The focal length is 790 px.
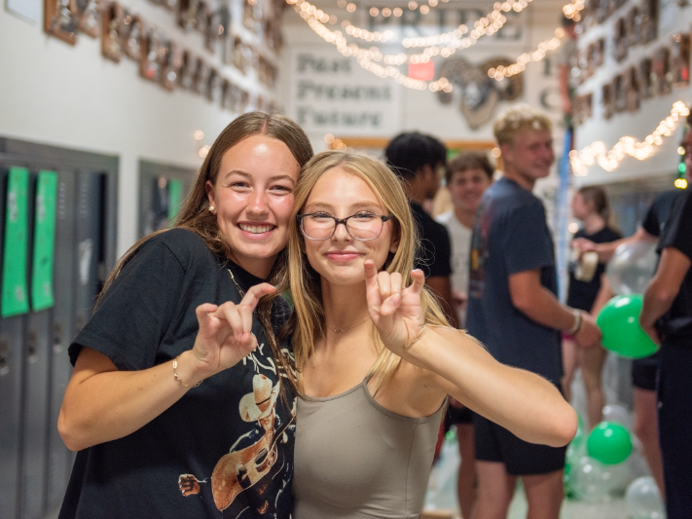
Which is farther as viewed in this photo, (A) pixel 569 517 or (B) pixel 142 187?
(B) pixel 142 187

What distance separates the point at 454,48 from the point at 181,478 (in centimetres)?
936

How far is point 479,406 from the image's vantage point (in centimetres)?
141

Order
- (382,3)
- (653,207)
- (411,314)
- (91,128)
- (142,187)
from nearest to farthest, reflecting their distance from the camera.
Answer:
(411,314) < (653,207) < (91,128) < (142,187) < (382,3)

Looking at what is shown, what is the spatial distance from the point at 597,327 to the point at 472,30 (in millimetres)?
7924

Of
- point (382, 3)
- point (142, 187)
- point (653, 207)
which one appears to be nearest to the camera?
point (653, 207)

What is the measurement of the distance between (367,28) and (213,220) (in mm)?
9337

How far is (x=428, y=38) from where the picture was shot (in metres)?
10.4

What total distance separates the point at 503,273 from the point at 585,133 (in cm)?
628

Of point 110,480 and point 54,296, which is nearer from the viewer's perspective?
point 110,480

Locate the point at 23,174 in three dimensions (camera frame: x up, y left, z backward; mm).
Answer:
(391, 1486, -3642)

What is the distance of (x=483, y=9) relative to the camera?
1043 cm

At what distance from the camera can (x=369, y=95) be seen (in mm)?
10865

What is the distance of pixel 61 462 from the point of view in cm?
421

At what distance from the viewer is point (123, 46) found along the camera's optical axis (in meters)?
5.20

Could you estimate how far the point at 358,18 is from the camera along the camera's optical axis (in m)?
10.5

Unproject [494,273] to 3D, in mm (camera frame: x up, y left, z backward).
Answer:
(-52, -564, -2977)

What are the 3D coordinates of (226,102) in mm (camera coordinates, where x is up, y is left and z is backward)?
(1635, 1249, -8227)

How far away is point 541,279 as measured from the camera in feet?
9.67

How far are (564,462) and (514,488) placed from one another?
0.33 metres

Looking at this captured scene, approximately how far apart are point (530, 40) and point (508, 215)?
8439 mm

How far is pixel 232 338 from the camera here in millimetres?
1310

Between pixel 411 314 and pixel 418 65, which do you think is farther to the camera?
pixel 418 65
